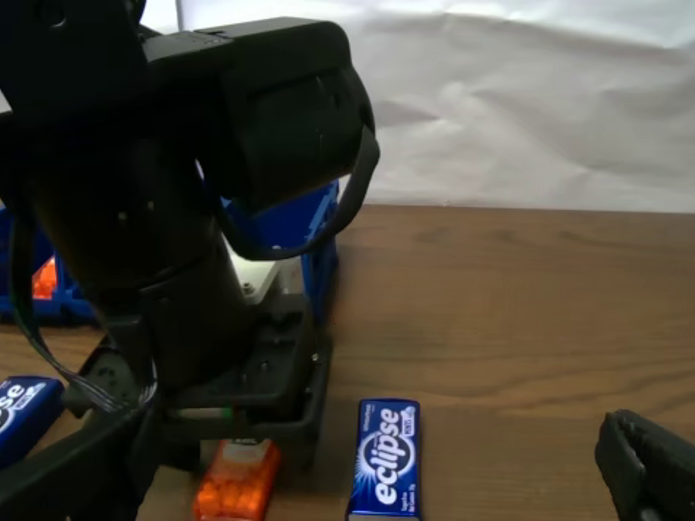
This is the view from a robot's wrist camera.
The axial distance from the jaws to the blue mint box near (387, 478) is 3.7 inches.
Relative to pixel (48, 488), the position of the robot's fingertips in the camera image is higher.
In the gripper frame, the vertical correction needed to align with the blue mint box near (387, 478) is 5.7 inches down.
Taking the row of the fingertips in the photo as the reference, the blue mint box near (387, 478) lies below it.
